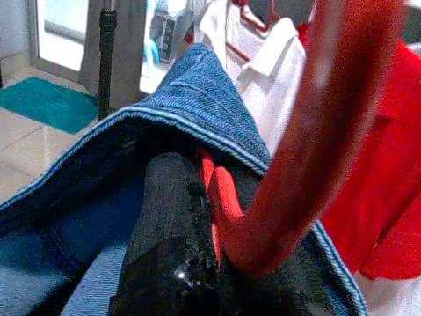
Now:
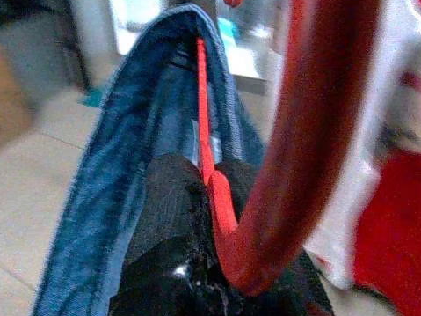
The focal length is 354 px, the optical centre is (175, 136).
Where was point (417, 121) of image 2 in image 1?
hidden
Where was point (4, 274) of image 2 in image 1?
out of view
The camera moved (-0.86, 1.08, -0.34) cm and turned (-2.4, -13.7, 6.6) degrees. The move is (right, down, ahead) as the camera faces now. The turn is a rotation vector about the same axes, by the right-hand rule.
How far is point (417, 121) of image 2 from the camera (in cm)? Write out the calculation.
In image 1: hidden, so can't triangulate
Depth ≈ 40.1 cm
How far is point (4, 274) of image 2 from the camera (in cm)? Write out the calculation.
In image 1: out of view, so can't triangulate
Depth ≈ 100.8 cm
